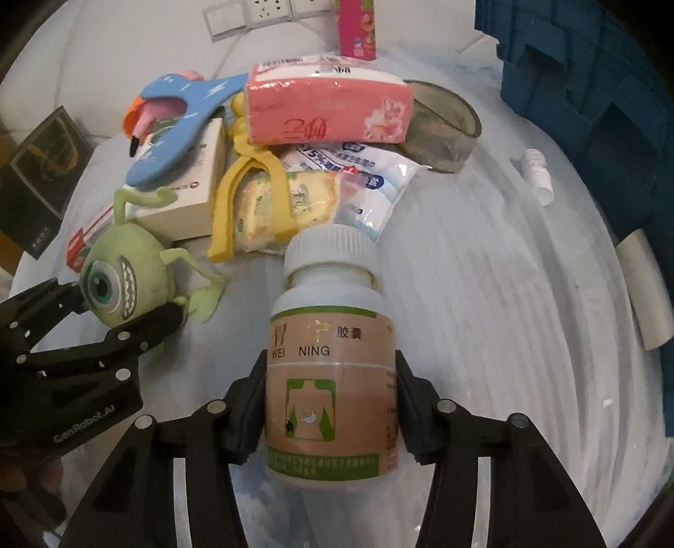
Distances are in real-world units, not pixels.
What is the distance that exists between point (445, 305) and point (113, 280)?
183mm

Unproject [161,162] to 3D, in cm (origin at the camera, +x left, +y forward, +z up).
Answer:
(10.6, 12.3, 7.7)

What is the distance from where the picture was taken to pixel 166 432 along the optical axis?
6.3cm

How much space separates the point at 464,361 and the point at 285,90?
188 mm

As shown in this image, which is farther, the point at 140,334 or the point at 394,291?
the point at 394,291

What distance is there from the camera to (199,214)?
0.477 ft

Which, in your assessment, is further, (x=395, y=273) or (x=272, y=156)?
(x=272, y=156)

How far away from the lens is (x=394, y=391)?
88mm

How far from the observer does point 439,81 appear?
0.263m

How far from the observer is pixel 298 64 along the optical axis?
0.129 meters

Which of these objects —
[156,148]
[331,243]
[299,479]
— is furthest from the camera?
[156,148]

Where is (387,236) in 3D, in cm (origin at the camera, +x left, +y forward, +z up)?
(-3.5, 15.7, 3.1)

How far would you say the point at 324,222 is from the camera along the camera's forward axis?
0.143 m

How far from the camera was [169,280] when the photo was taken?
0.445 ft

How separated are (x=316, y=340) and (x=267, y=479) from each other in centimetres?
9.0

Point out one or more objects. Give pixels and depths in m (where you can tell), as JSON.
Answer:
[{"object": "clear round tub", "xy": [442, 126]}, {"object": "black box", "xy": [38, 177]}, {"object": "white pill bottle", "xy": [331, 371], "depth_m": 0.080}, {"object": "blue crate", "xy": [590, 76]}, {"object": "small white vial", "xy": [537, 177], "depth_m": 0.146}]

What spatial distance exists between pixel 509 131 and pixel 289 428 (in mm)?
334

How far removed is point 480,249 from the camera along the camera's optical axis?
0.480ft
